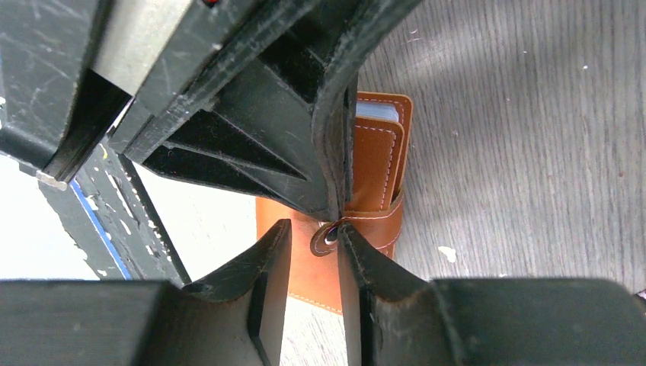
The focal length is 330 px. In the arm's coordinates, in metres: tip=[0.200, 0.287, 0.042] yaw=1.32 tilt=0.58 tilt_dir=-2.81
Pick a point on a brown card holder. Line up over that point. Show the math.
Brown card holder: at (373, 209)
Where the gripper would land: (312, 227)
Offset right in the image ≈ 0.026 m
Offset up in the image ≈ 0.011 m
Image right, in the arm's axes = (cos(yaw), sin(yaw)) = (cos(1.32), sin(1.32)) = (0.248, 0.969)
Image up, in the arm's axes = (-sin(yaw), cos(yaw)) = (-0.969, 0.248)
Move = offset right * image right + offset up * image up = 0.026 * (0.248, 0.969) + 0.011 * (-0.969, 0.248) = (-0.004, 0.028) m
Target = tip + move = (0.200, 0.287) + (-0.004, 0.028) = (0.196, 0.315) m
Distance to move = sqrt((-0.004)^2 + 0.028^2) = 0.028 m
Lined up before moving (within 0.02 m)? 0.028 >= 0.02, so no
